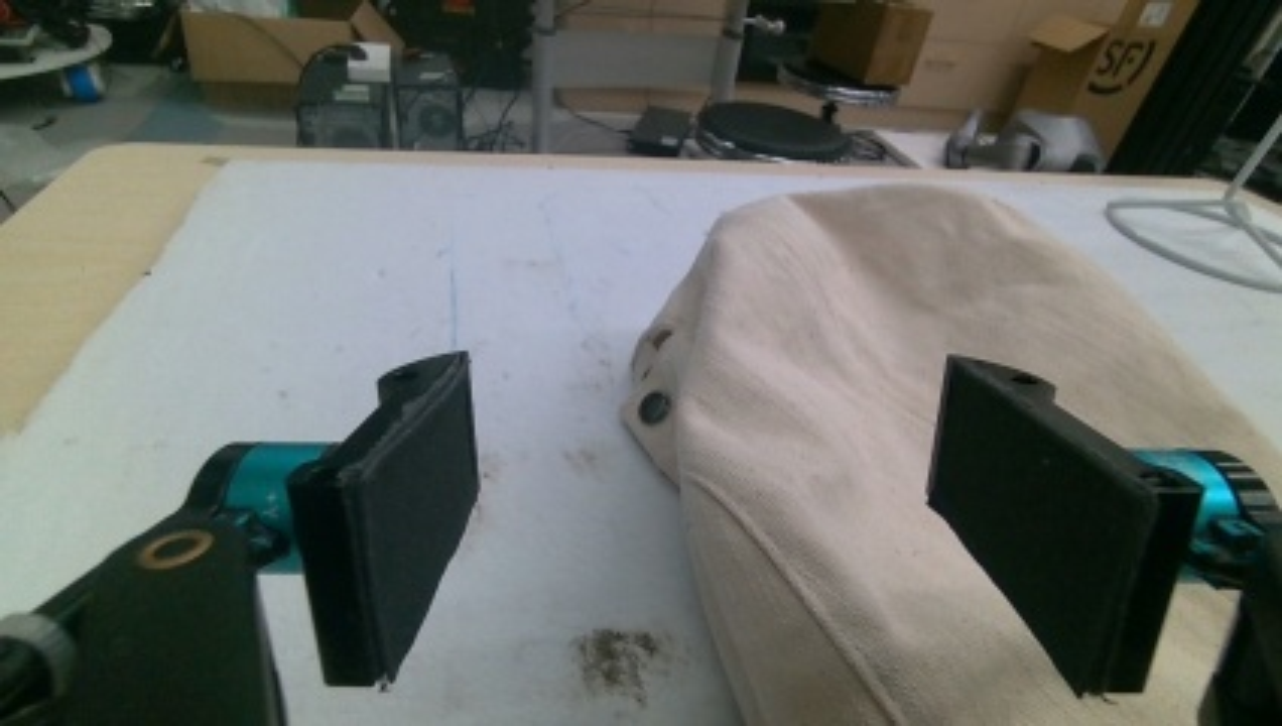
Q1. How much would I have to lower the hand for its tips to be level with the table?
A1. The drop is 9.4 centimetres.

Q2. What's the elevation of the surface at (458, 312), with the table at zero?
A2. Its height is 0.0 centimetres.

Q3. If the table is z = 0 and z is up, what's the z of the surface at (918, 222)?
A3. It's 8.3 centimetres up.

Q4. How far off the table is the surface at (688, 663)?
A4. It's 0.0 centimetres up.

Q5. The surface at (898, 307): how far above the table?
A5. Its height is 6.5 centimetres.

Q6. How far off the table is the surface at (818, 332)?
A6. It's 6.9 centimetres up.

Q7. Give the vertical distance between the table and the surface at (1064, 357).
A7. It's 6.8 centimetres up.

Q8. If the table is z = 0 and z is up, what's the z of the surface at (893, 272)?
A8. Its height is 7.1 centimetres.

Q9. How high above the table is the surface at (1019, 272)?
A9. It's 8.1 centimetres up.

